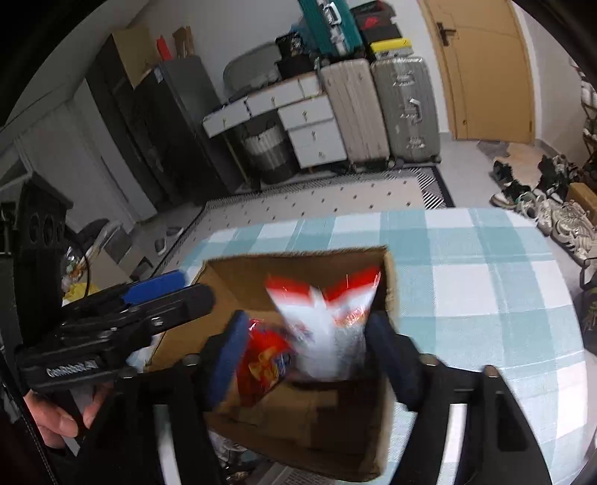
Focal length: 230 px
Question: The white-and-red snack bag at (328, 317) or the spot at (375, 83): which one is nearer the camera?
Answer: white-and-red snack bag at (328, 317)

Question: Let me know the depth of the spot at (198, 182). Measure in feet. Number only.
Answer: 6.2

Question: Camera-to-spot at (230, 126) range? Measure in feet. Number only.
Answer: 4.6

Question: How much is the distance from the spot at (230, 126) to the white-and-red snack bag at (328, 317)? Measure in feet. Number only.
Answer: 5.6

